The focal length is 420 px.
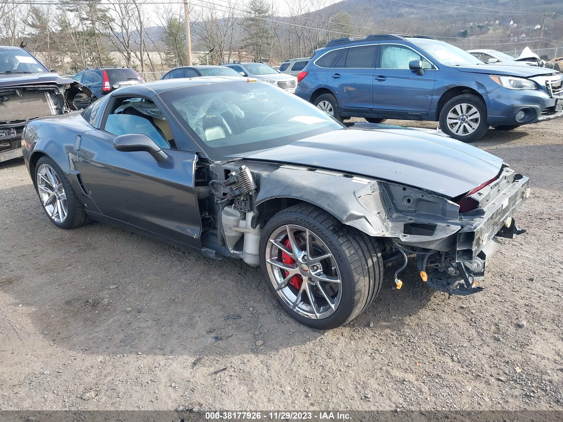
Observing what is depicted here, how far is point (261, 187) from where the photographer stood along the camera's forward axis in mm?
2746

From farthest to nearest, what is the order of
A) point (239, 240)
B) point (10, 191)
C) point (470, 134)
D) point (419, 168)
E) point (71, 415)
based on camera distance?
point (470, 134) > point (10, 191) > point (239, 240) > point (419, 168) > point (71, 415)

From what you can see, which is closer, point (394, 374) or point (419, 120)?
point (394, 374)

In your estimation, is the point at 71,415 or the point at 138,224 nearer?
the point at 71,415

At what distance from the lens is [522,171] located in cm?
570

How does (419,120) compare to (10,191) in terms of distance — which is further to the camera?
(419,120)

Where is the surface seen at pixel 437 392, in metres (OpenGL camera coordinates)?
(0.81, -0.94, -2.16)

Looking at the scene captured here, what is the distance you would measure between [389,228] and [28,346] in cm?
244

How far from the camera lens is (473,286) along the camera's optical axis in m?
2.49

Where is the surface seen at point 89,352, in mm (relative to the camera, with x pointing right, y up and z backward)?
(-1220, -901, -2660)

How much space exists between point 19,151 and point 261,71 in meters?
9.28

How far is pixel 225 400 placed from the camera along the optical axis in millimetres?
2221

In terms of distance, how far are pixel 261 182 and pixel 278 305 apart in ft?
2.93

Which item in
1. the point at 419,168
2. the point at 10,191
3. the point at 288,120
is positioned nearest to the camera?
the point at 419,168

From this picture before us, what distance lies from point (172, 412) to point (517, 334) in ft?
6.72

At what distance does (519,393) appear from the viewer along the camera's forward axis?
2119 mm

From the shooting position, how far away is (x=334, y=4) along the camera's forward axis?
5122cm

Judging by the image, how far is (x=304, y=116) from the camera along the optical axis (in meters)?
3.84

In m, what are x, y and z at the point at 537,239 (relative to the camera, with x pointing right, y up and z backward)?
(2.29, -0.25, -3.74)

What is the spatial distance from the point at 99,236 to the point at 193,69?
9.03 meters

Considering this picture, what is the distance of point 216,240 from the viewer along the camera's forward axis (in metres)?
3.20

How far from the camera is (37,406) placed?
227 cm

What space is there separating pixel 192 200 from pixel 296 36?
159 feet
